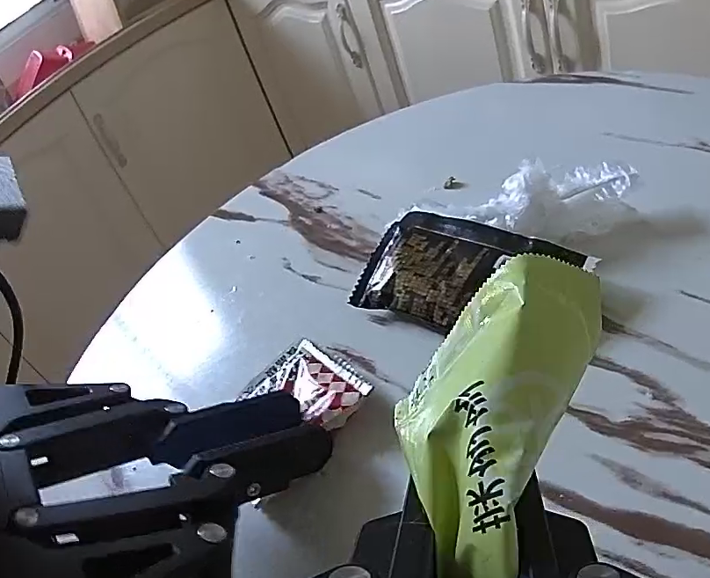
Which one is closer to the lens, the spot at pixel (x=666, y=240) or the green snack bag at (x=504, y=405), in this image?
Pretty sure it's the green snack bag at (x=504, y=405).

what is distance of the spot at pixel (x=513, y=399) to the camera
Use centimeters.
It's 8.7 cm away.

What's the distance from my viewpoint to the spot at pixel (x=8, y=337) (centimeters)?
Approximately 99.1 cm.

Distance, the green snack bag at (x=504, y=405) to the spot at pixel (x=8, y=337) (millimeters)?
That's roughly 1194 mm.

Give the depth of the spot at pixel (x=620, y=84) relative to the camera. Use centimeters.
I'd say 31.7 cm.

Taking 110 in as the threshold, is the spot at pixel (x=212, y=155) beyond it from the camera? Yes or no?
No.

